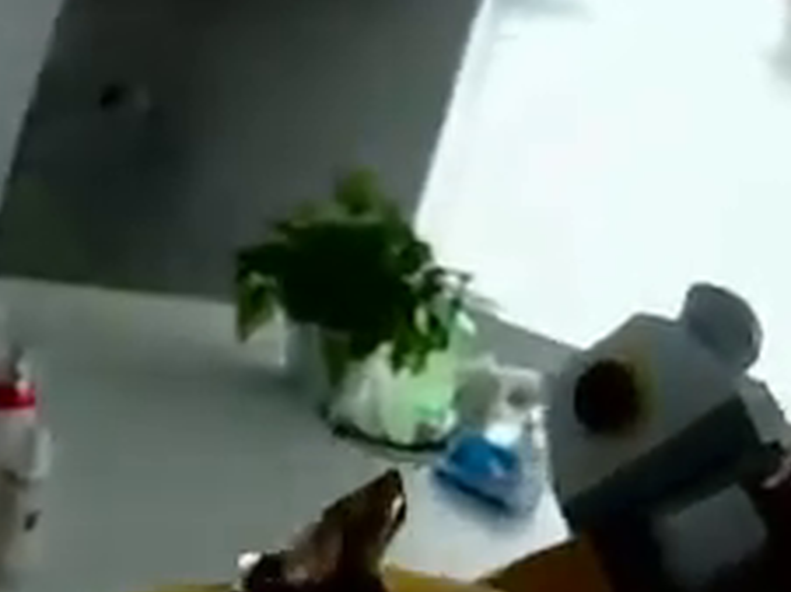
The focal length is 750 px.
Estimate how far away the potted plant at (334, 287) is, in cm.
124.1
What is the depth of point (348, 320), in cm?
117.9
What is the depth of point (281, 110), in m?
3.13
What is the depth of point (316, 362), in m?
1.16
